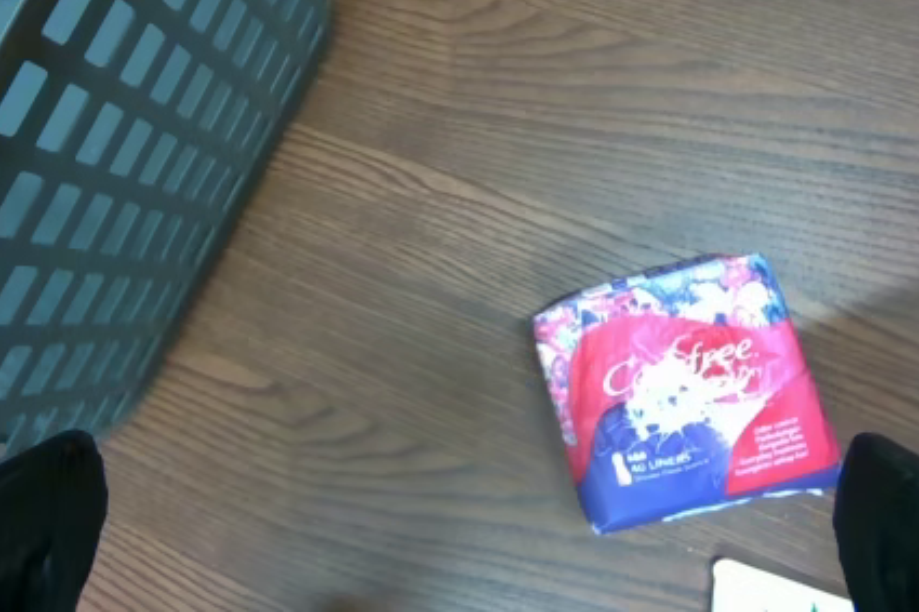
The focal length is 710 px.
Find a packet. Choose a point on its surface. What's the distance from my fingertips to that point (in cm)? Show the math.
Where the fingertips would meet: pixel (451, 473), depth ≈ 9.5 cm
Packet: pixel (699, 435), depth ≈ 34.8 cm
Ahead = object depth − fingertip depth = 34.8 − 9.5 = 25.3 cm
Right of the fingertips ≈ 12.1 cm
Down from the fingertips ≈ 7.1 cm
Straight-line distance = √(ahead² + right² + down²) = √(25.3² + 12.1² + 7.1²) = 28.9 cm
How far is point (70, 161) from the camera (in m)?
0.274
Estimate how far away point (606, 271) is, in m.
0.427
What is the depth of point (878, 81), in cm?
42.1
